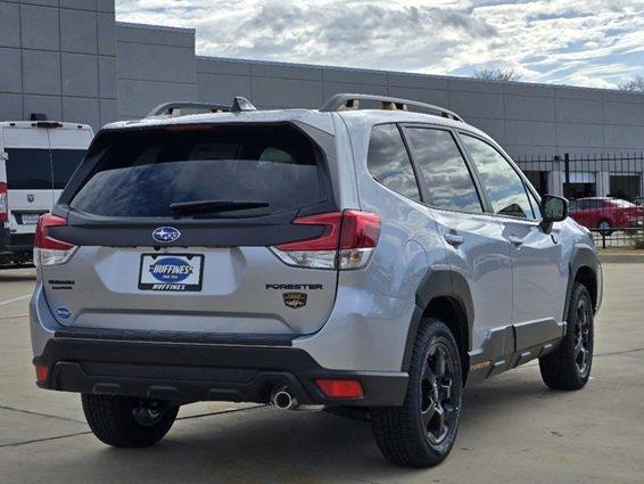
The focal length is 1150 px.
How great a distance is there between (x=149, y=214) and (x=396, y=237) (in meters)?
1.20

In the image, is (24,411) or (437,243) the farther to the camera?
(24,411)

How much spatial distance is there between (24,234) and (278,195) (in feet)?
49.9

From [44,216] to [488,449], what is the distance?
2.68m

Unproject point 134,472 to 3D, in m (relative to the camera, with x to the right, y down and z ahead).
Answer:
(-0.96, 1.18, 5.91)

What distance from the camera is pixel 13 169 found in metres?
19.5

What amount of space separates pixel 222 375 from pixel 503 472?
1.56 m

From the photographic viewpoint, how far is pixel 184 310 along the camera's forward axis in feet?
17.6

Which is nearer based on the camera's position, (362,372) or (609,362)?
(362,372)

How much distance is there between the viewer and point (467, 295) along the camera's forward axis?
6167 mm

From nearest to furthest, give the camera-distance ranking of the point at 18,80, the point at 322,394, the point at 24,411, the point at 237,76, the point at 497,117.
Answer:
the point at 322,394
the point at 24,411
the point at 18,80
the point at 237,76
the point at 497,117

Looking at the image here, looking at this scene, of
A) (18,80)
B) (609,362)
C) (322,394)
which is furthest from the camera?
(18,80)

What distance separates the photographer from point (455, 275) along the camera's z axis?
237 inches

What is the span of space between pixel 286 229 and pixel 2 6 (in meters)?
27.5

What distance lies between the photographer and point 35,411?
7541 mm

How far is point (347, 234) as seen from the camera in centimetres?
520

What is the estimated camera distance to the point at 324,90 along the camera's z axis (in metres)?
53.2

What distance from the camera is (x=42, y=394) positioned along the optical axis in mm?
8139

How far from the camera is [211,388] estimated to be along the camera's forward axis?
527 cm

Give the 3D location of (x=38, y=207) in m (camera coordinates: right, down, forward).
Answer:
(-4.86, -0.58, 19.78)

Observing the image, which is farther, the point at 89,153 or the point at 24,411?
the point at 24,411

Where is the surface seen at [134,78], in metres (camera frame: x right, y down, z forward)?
(-7.16, -6.27, 44.18)

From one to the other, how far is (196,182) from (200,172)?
55 millimetres
